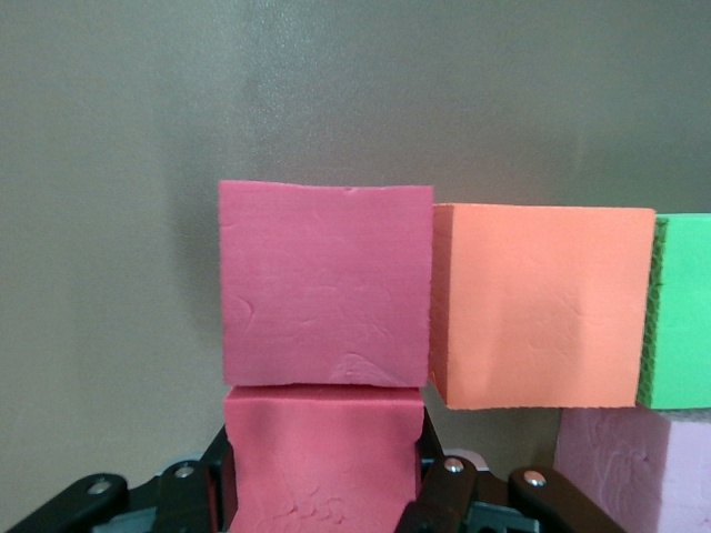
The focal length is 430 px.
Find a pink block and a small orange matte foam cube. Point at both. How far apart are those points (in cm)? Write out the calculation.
Pink block: at (327, 265), depth ≈ 11.8 cm
Small orange matte foam cube: at (539, 288), depth ≈ 11.9 cm
Difference across the image ≈ 5.9 cm
Depth difference = 11.9 - 11.8 = 0.1 cm
Straight-line distance = √(difference across the image² + depth difference²) = √(5.9² + 0.1²) = 5.9 cm
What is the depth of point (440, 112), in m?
0.174
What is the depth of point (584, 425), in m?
0.177
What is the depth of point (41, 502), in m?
0.187
